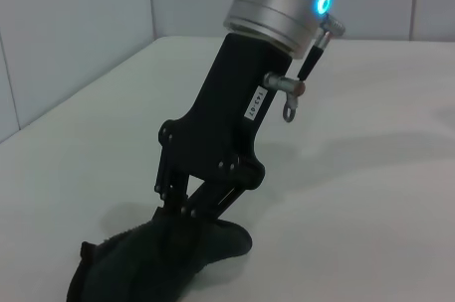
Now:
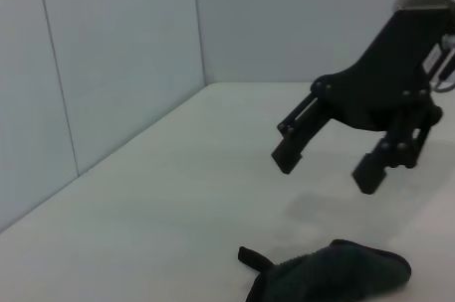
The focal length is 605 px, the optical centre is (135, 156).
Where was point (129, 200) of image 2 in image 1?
[72, 155]
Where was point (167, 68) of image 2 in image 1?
[115, 19]
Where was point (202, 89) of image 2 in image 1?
[151, 43]
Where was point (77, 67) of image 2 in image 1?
[17, 13]
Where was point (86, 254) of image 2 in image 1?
[24, 210]
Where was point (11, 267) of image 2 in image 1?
out of view
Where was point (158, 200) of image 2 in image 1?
[102, 155]
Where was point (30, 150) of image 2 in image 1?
out of view
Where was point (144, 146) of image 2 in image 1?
[90, 100]
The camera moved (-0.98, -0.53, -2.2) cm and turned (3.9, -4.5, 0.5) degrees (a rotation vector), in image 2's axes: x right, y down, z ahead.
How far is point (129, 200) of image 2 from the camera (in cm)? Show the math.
Match in image 1: (72, 155)
Lens distortion: small
Corrected for the turn = (72, 155) rotated by (-3.9, 4.5, -0.5) degrees = (120, 197)
Disparity in x = 120 - 129 = -9 px, too small to triangulate
Depth ≈ 67.8 cm
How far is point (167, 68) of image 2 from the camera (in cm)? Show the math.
Match in image 1: (115, 19)
Lens distortion: small
Corrected for the turn = (115, 19) rotated by (-3.9, 4.5, -0.5) degrees = (162, 62)
Disparity in y = 62 - 68 = -6 px, too small to triangulate
Depth ≈ 93.0 cm
